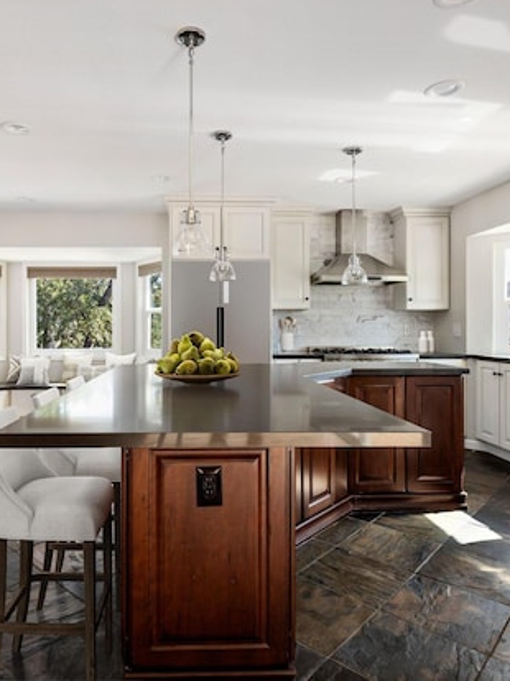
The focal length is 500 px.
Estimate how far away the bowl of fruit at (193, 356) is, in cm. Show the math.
Edges: (155, 363), (240, 363)
True span: about 40.0 cm
Apparent span = 240 - 155 = 85 px
Distance = focal length * true span / apparent span = 500 * 40.0 / 85 = 235.3 cm
